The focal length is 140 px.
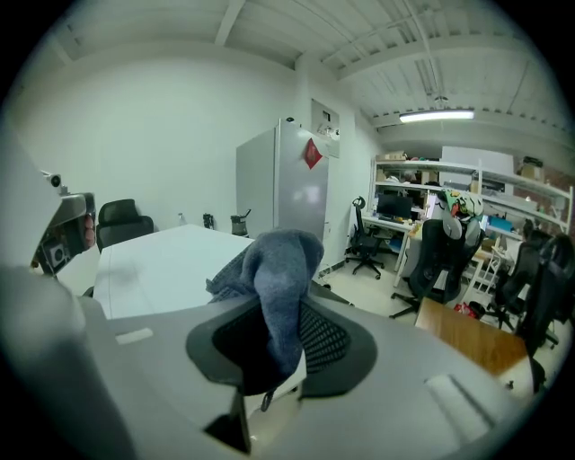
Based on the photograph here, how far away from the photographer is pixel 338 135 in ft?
4.556

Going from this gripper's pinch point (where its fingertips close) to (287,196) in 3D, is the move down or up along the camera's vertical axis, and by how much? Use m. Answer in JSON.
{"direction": "up", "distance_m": 0.231}

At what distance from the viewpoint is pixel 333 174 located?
1.491 metres

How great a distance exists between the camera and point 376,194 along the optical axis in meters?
2.536

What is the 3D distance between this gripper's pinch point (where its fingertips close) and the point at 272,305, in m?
0.025

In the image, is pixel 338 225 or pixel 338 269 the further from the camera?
pixel 338 269

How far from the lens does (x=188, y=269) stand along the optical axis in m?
0.179

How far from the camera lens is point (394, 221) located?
78.16 inches

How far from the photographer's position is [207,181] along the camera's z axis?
3.306 feet

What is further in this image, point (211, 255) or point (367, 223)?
point (367, 223)

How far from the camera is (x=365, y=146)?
215.8cm

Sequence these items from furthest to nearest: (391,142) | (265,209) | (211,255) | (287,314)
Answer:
(391,142)
(265,209)
(211,255)
(287,314)

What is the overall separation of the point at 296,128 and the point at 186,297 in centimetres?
87.4

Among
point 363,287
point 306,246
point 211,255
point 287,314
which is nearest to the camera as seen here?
point 287,314

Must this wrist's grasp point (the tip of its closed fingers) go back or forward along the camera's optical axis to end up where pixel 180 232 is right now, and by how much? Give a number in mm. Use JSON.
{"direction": "forward", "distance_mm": 251}

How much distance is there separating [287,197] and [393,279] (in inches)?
79.24

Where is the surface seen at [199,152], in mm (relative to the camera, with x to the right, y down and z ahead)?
(-707, -623, 910)

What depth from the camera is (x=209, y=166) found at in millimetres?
990

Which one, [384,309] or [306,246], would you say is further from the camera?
[384,309]

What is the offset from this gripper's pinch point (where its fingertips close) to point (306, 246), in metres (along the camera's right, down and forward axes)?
(0.024, -0.039, 0.001)

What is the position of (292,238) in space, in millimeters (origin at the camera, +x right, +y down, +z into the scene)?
(5, 8, 104)

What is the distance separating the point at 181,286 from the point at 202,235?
22.4 centimetres

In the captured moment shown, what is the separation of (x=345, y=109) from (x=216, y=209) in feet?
6.650

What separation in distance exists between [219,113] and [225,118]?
63 mm

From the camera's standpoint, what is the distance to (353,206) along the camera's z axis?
196.8cm

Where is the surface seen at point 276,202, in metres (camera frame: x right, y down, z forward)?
(-0.051, -0.140, 0.719)

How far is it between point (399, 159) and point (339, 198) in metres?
1.668
